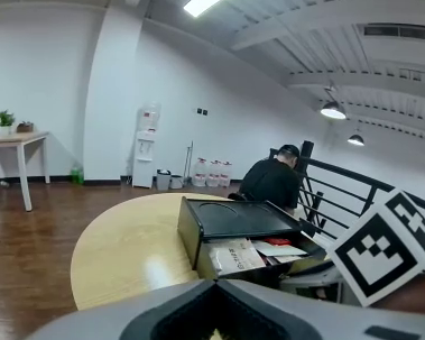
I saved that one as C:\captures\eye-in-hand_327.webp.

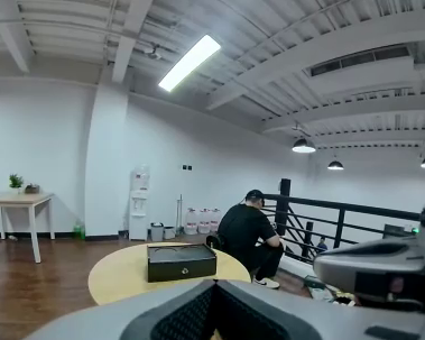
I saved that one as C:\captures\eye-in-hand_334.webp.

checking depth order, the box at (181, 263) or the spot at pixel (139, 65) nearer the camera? The box at (181, 263).
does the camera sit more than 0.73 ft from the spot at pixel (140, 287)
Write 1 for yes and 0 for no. 1
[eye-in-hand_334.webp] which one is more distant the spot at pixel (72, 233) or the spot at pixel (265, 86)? The spot at pixel (265, 86).
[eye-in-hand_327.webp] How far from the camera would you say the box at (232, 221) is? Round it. 1 ft.
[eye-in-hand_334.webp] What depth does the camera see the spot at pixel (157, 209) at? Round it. 10 ft.
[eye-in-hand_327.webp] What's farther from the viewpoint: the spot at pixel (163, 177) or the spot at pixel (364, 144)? The spot at pixel (364, 144).
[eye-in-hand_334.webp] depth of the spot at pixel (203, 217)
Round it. 11 ft.
